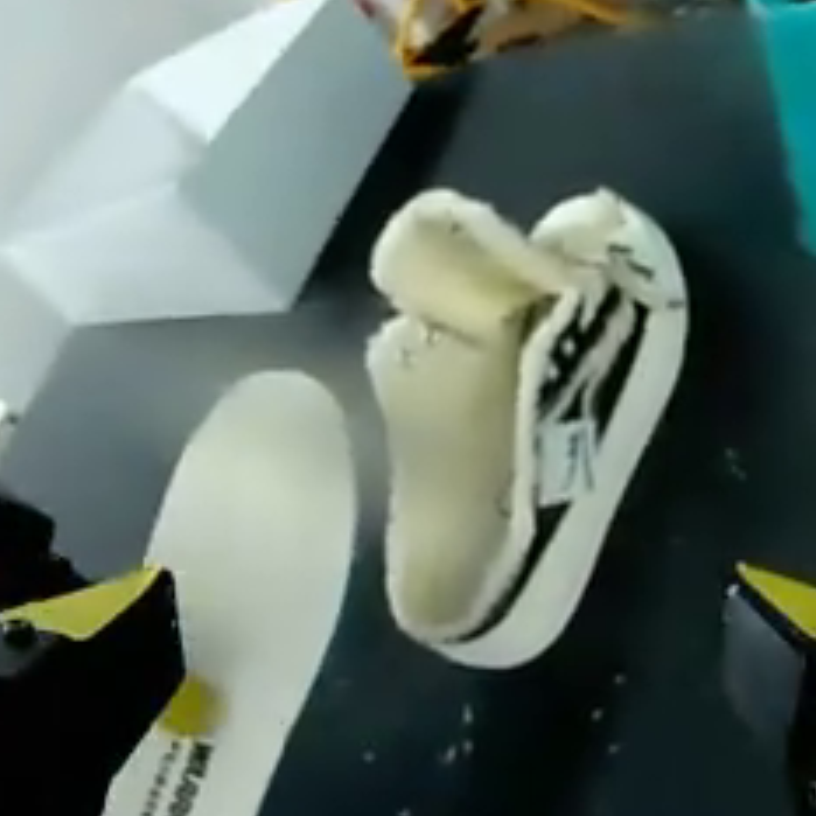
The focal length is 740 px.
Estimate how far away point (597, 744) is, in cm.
27.2
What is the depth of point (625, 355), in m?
0.35
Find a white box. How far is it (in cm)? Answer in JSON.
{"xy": [197, 201], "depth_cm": 51.3}
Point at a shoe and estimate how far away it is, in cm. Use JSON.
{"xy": [527, 358], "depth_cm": 29.3}
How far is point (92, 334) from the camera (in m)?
0.76
